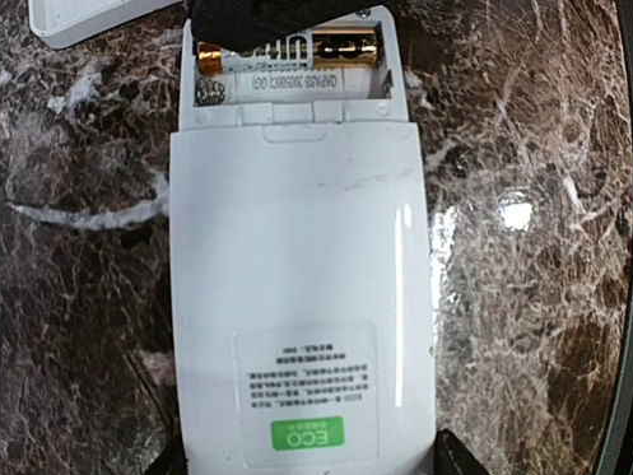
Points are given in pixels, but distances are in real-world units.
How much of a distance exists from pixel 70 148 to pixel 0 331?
5.4 cm

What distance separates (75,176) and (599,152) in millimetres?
151

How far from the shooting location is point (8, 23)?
0.344 ft

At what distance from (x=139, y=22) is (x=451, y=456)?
0.445 ft

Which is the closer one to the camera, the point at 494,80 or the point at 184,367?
the point at 184,367

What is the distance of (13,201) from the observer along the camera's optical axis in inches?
3.93

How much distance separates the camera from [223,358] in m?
0.084

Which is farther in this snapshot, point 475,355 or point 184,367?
point 475,355

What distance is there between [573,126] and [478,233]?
49 mm

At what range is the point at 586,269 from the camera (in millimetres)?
109

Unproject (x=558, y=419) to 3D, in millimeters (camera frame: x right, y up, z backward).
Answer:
(69, -52, -104)

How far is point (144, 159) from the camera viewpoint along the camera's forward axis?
10.4 centimetres

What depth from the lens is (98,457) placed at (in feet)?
0.309

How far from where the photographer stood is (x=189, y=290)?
8.5cm

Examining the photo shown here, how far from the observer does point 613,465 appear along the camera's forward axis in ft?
0.340

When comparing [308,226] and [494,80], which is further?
[494,80]

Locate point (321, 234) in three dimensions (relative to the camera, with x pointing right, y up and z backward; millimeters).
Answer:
(1, 1, -87)

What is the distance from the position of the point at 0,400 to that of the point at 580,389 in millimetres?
164

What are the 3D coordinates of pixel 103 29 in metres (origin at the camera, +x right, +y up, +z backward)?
(-0.061, 0.060, -0.106)

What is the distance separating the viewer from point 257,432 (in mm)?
82

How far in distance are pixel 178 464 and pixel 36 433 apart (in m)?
0.049
